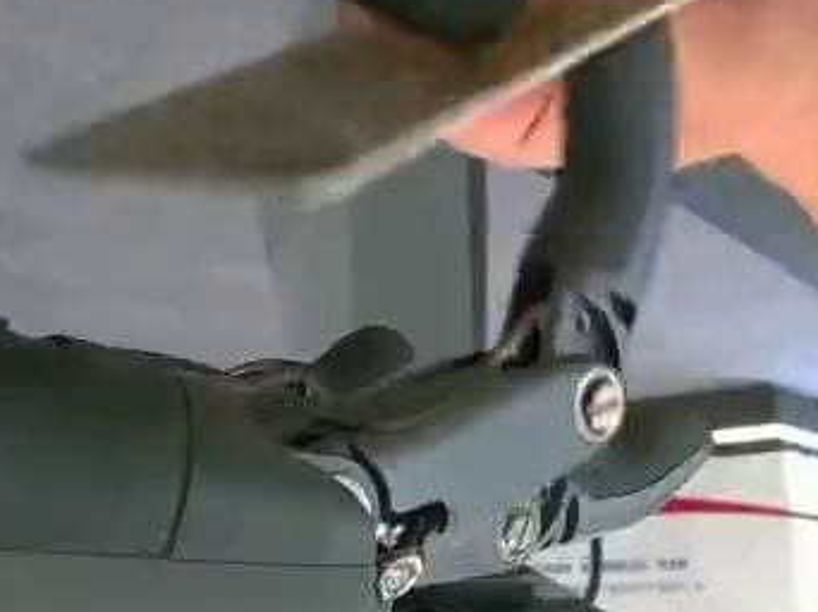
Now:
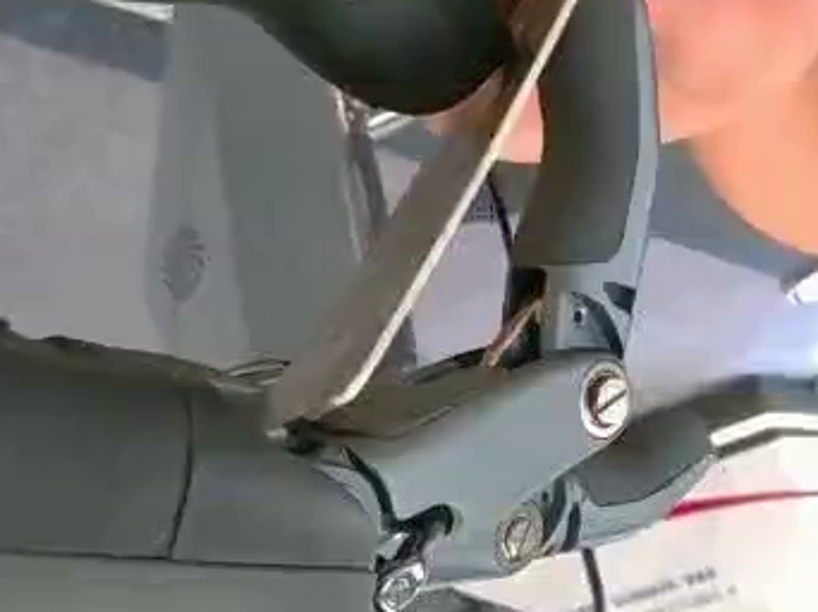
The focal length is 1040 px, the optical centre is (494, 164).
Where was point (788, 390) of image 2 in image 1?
[799, 406]
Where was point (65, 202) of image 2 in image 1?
[166, 68]
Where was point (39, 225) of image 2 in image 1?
[134, 85]
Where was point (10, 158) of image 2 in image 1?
[126, 14]
